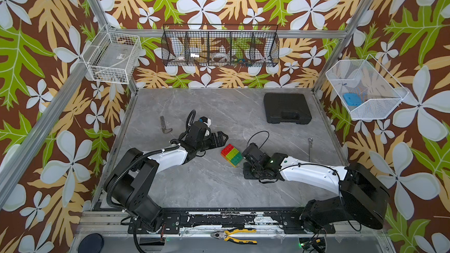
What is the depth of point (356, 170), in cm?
46.0
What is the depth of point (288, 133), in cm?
103.3
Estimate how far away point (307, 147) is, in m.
0.98
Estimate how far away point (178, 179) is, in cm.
87.5
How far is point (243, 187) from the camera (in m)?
0.85
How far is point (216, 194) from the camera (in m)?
0.83
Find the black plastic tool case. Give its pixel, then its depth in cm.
(296, 109), 104.8 cm
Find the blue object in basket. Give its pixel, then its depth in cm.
(352, 99), 81.8 cm
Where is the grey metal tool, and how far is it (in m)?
(165, 130), 1.026 m
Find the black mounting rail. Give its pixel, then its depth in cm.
(279, 220), 77.0 cm
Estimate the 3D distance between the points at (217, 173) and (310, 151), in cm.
48.3
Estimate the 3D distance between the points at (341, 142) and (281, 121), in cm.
32.8
